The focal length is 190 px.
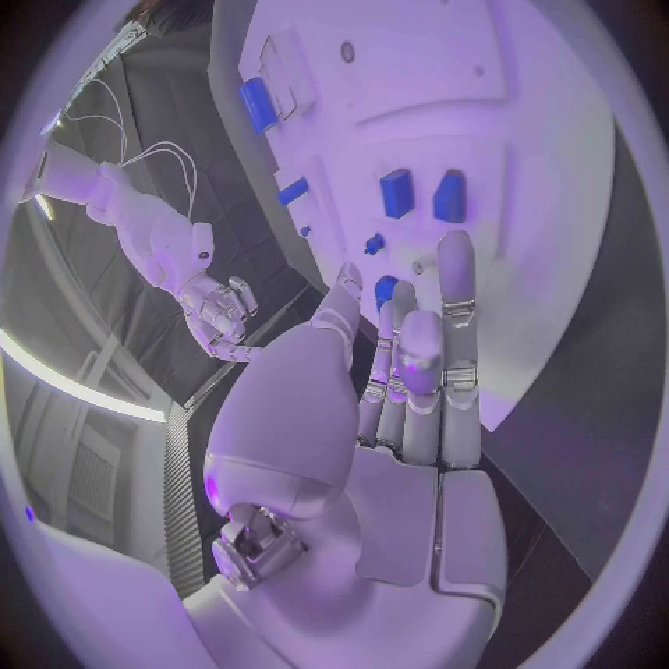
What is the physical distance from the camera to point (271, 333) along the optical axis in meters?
1.23

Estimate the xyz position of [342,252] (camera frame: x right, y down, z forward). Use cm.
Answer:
(0.7, -10.4, 28.0)

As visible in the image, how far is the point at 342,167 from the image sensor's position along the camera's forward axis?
15.8 cm

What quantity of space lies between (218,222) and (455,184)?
115.2 cm

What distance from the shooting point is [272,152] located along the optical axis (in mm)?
269

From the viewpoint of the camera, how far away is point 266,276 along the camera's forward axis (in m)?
1.22

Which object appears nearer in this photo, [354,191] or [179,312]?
[354,191]

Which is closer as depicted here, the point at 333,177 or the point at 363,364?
the point at 333,177

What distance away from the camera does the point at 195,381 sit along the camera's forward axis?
114.1cm

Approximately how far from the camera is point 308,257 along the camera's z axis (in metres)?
0.47

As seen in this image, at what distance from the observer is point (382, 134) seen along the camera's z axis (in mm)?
100

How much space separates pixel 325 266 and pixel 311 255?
3.03 inches

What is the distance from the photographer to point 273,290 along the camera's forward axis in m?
1.30

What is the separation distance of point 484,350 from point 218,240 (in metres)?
1.20

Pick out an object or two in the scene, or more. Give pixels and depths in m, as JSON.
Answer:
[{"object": "blue blocks", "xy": [397, 195], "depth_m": 0.106}]

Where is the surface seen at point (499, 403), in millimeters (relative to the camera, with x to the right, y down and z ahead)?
(163, 53, 145)

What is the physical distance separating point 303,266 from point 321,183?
0.40 metres

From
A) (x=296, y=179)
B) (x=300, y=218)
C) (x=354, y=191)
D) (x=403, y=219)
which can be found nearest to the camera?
(x=403, y=219)
